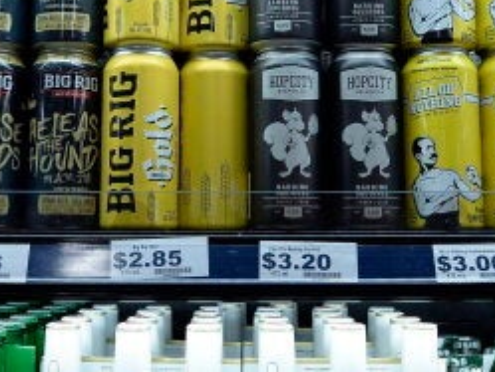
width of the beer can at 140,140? 0.07 metres
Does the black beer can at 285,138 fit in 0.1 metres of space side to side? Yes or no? yes
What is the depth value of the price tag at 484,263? 1.14 metres
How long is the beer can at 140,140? 0.16 metres
